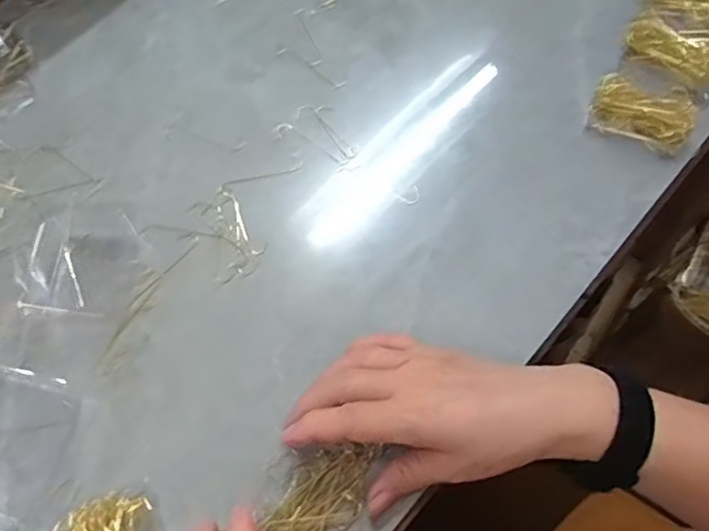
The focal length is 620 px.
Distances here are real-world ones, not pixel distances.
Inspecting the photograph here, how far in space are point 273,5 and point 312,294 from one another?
0.28 m

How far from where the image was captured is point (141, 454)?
38.8 centimetres

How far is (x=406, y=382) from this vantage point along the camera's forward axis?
344mm

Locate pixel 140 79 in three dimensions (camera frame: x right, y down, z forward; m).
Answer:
(-0.176, -0.153, 0.523)

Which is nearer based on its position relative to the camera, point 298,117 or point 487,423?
point 487,423

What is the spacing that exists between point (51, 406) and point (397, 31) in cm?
39.1

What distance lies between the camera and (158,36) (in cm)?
54.5

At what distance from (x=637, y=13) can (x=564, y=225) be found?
210 mm

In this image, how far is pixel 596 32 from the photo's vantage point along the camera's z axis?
503mm

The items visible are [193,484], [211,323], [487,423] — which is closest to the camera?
[487,423]

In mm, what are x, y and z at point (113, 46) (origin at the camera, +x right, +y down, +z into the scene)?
(-204, -187, 544)

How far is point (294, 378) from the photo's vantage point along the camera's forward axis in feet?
1.29

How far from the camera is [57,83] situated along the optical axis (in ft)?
1.72

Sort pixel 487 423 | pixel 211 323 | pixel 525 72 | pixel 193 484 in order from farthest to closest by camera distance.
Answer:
pixel 525 72 → pixel 211 323 → pixel 193 484 → pixel 487 423

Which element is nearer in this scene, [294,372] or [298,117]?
[294,372]

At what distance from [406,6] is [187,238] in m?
0.29

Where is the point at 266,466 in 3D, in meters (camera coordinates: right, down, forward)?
(-0.052, 0.121, 0.373)

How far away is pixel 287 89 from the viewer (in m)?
0.50

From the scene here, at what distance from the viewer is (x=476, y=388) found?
0.33 meters

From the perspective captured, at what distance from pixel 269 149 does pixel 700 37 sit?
352mm

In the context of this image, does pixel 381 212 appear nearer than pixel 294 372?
No

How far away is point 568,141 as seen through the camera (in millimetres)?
463

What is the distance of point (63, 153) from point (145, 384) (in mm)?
205
